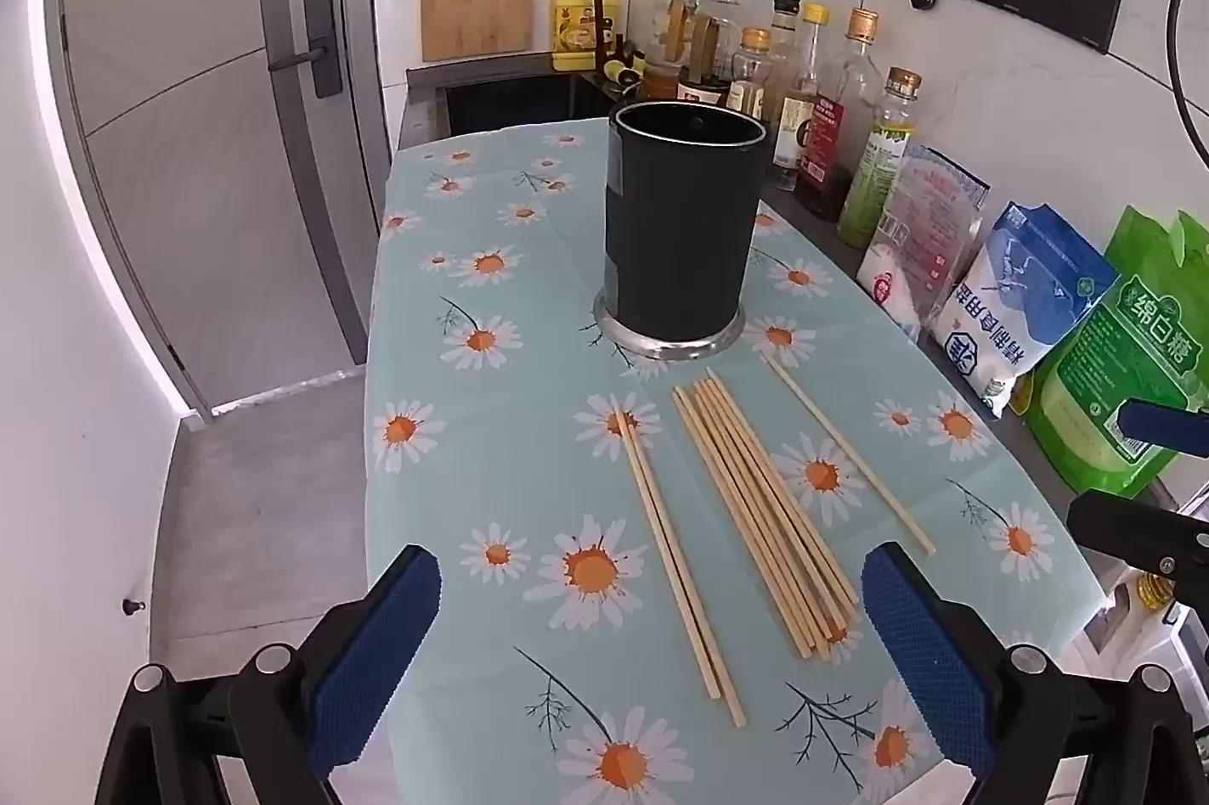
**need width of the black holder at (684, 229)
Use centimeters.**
9.9 centimeters

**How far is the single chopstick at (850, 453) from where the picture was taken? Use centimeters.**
33.4 centimeters

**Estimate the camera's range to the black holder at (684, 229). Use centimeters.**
31.5 centimeters

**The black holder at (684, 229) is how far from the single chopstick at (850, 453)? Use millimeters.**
182 millimeters

